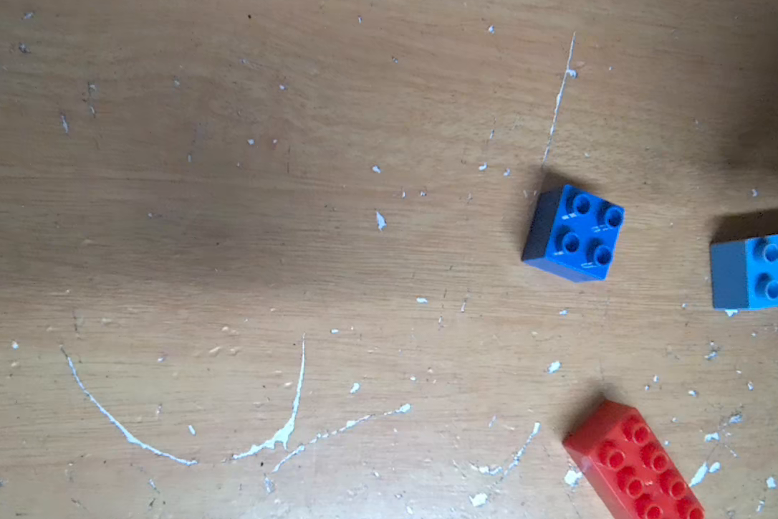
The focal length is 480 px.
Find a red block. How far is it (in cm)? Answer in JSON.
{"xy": [616, 451], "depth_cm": 22.3}
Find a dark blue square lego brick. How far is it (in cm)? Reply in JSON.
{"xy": [573, 236], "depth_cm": 21.3}
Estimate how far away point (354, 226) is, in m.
0.22
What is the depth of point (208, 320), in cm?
20.8
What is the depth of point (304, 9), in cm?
20.6
